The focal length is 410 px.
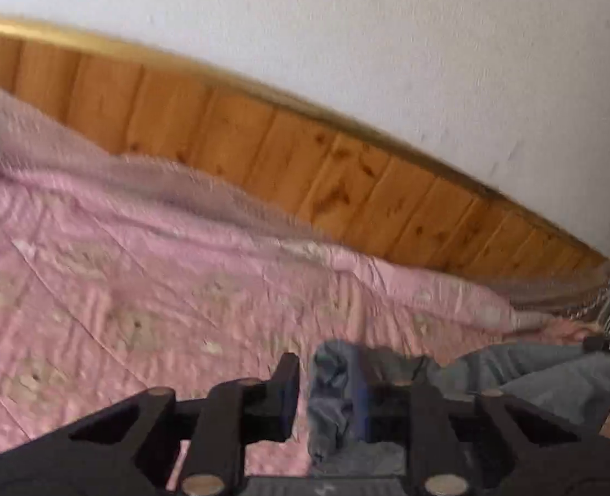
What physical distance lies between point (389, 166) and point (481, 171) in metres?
0.16

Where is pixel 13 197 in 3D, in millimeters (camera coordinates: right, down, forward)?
(-376, -71, 430)

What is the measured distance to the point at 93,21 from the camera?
0.39 metres

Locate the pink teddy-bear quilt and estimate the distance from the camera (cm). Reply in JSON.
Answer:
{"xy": [103, 293], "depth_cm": 40.4}

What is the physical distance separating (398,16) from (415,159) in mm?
206

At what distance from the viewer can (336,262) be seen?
0.61 m

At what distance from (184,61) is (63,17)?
170 mm

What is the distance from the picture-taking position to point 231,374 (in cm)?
40.0

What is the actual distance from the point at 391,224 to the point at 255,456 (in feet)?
1.34

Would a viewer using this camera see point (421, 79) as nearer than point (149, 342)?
No

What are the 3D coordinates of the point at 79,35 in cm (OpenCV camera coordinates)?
(-26.7, -25.4, 38.5)

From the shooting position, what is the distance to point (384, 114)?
520mm

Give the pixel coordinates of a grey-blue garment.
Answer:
(549, 381)

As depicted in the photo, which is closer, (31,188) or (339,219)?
(31,188)

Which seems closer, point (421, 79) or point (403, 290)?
point (421, 79)

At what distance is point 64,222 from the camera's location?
450 mm

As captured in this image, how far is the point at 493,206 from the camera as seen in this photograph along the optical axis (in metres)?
0.63

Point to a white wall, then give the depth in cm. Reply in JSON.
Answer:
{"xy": [378, 7], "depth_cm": 43.0}

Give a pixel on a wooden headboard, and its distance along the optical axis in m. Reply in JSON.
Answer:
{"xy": [267, 144], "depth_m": 0.517}

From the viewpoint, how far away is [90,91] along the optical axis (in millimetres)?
429

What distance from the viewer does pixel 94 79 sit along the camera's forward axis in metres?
0.42
